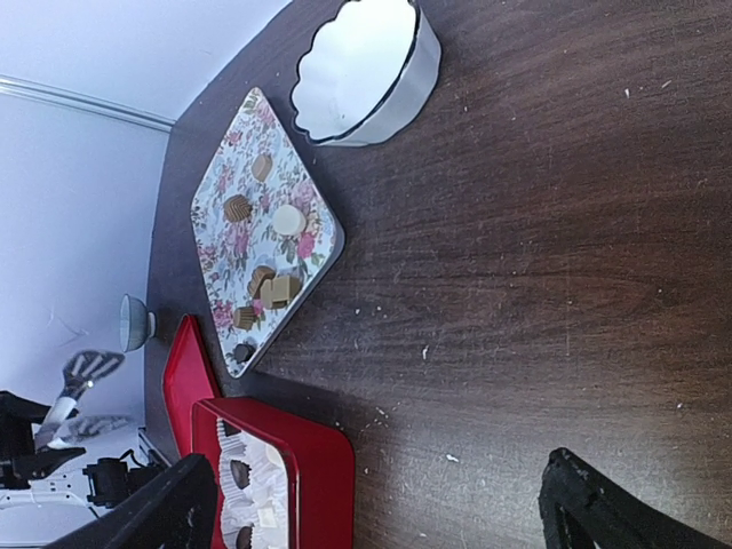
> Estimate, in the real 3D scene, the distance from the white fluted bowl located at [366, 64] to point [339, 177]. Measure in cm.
approx 10.4 cm
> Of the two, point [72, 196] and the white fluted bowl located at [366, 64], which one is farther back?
Point [72, 196] lies farther out.
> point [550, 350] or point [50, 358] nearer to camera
Point [550, 350] is the nearer one.
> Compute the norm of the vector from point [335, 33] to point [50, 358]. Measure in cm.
roughly 80.0 cm
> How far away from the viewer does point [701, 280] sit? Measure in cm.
Roughly 13.3 cm.
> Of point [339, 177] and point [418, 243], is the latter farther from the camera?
no
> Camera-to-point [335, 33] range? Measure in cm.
29.2 cm or so.
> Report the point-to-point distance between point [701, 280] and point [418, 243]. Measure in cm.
Somewhere around 17.3 cm.
